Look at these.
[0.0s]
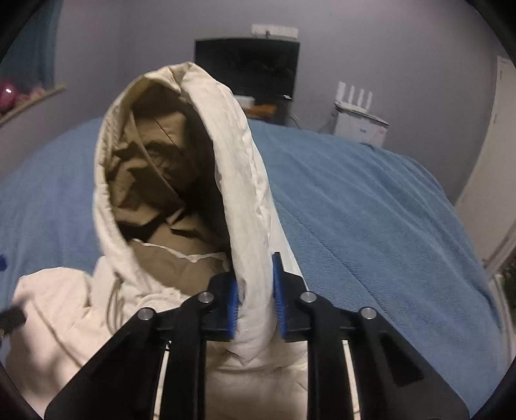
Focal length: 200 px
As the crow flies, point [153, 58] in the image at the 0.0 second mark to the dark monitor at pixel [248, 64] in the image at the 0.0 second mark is eighty-eight centimetres.
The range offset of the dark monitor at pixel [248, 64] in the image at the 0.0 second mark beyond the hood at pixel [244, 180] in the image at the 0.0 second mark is ninety-six centimetres.
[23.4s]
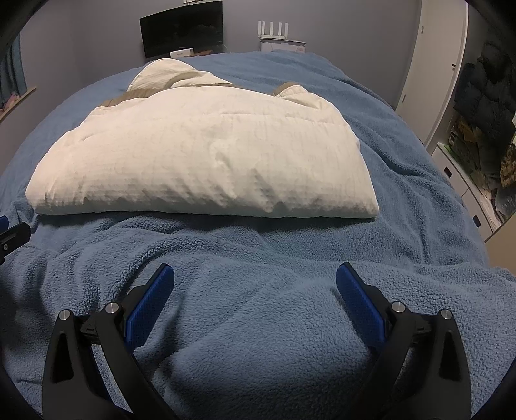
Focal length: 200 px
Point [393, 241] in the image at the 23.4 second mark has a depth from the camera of twenty-one centimetres.
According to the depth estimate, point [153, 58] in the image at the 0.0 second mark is one hundred thirteen centimetres from the camera.
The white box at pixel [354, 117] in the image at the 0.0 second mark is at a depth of one hundred ten centimetres.
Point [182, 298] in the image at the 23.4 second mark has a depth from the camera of fourteen centimetres.
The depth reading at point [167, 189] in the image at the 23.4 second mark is eighteen centimetres.
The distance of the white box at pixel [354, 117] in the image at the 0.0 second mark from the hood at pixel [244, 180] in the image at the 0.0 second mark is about one hundred thirty-five centimetres.
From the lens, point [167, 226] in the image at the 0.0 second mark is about twenty-two centimetres away.
